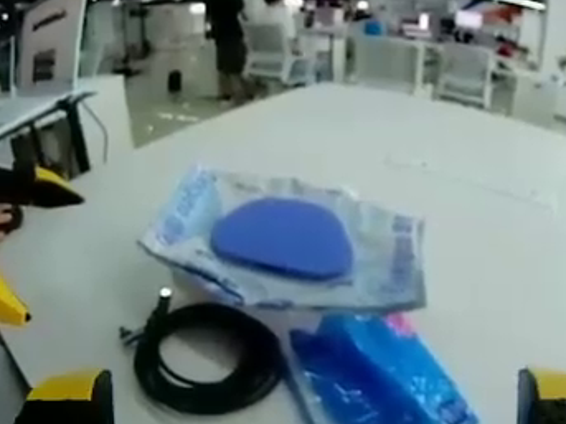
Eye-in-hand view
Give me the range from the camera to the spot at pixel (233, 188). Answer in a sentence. The depth of the spot at pixel (233, 188) is 320 millimetres.
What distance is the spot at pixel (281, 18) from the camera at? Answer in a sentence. In this image, the depth of the spot at pixel (281, 18) is roughly 2753 millimetres.
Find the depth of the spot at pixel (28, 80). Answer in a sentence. The scene depth at the spot at pixel (28, 80) is 651 millimetres.
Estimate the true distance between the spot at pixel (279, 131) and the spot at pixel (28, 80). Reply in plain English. Straight-line distance, the spot at pixel (279, 131) to the spot at pixel (28, 80): 647 millimetres.
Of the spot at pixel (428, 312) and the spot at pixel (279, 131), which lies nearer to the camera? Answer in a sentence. Comparing the spot at pixel (428, 312) and the spot at pixel (279, 131), the smaller distance from the camera belongs to the spot at pixel (428, 312).
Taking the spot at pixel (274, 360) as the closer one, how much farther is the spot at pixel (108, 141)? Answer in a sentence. Depth-wise, the spot at pixel (108, 141) exceeds the spot at pixel (274, 360) by 1667 millimetres.
